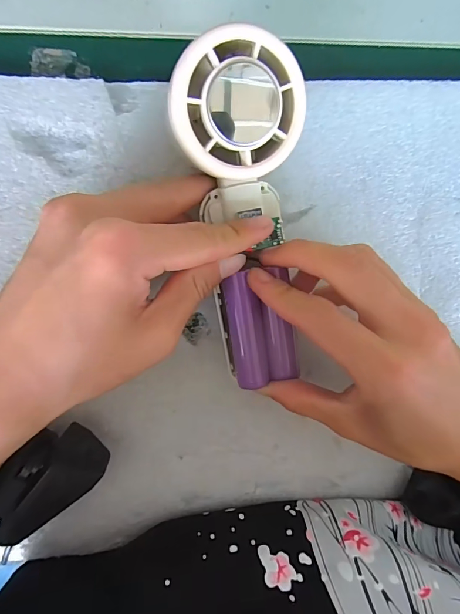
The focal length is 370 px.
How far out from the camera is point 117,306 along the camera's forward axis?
0.439ft

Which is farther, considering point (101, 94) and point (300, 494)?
point (300, 494)

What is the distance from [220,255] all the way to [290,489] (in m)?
0.156

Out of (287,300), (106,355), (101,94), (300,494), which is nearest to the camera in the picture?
(106,355)

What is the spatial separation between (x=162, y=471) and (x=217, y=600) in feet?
0.235

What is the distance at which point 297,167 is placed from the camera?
209 millimetres

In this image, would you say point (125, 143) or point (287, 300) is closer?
point (287, 300)

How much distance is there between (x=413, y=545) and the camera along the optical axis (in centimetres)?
22.4

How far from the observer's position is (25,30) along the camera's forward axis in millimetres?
190

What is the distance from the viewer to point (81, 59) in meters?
0.195

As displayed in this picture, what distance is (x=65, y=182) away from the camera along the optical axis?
0.197 m

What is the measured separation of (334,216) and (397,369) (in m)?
0.107

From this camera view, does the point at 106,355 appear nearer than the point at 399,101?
Yes

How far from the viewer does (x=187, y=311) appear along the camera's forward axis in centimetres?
16.2

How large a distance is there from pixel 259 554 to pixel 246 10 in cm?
29.2

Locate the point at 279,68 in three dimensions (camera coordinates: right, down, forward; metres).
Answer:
(0.020, -0.096, 0.147)

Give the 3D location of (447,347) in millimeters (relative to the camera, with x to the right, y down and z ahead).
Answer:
(92, 17, 154)

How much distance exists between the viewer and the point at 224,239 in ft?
0.522

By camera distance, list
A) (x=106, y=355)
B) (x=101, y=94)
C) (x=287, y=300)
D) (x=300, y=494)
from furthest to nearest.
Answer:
(x=300, y=494), (x=101, y=94), (x=287, y=300), (x=106, y=355)

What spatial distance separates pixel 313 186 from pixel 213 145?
3.27 inches

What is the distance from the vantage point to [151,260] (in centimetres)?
13.7

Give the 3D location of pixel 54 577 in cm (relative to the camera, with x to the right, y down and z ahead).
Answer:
(-10.6, 16.4, 22.3)
